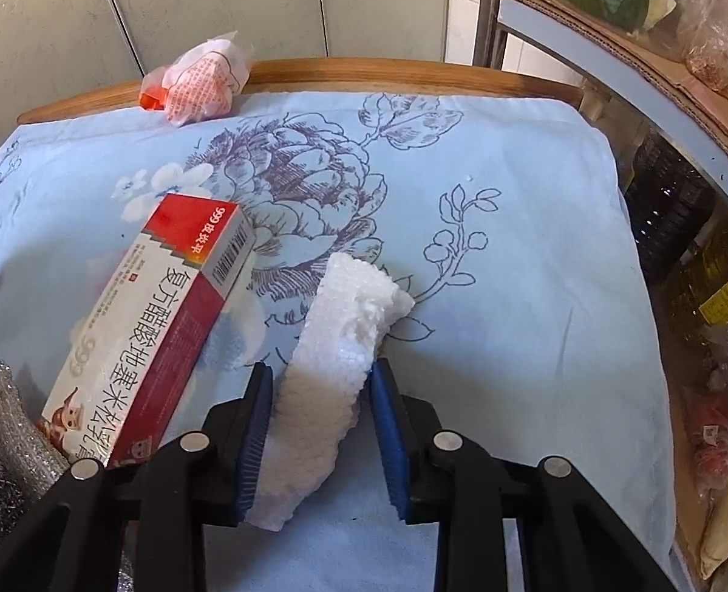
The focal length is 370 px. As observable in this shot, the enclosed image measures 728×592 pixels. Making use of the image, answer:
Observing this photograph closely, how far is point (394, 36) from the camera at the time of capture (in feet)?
2.56

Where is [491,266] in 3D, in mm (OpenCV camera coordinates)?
(54, -12, 152)

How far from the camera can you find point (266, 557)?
0.327 ft

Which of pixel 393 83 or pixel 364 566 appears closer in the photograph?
pixel 364 566

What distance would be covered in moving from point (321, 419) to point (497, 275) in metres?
0.09

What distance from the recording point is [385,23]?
734 mm

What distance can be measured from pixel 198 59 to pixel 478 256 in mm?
185

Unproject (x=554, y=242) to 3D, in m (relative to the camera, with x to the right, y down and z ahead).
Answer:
(0.087, -0.023, 0.153)

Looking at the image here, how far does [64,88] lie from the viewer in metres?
0.44

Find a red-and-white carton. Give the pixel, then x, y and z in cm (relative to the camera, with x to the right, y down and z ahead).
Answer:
(153, 335), at (-7.1, 1.5, 11.3)

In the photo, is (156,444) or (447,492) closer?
(447,492)

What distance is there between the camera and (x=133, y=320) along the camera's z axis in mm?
116

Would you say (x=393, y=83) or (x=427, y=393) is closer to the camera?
(x=427, y=393)

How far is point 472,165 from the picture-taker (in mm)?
172

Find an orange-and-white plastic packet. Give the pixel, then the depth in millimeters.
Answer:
[197, 84], 170 millimeters

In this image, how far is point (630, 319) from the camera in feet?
0.43

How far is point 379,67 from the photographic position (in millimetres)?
218

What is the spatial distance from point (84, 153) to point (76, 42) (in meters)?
0.49

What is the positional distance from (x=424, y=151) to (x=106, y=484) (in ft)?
0.61
